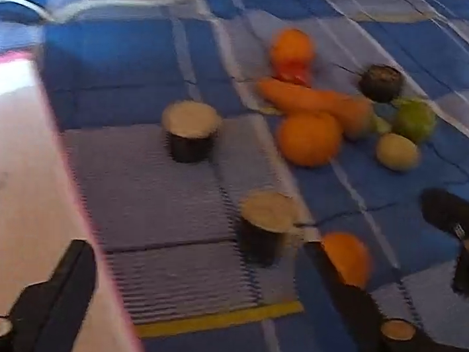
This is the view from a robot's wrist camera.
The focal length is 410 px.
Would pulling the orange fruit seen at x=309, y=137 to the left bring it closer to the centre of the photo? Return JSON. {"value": "yes"}
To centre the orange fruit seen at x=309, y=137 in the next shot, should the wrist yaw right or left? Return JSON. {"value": "right"}
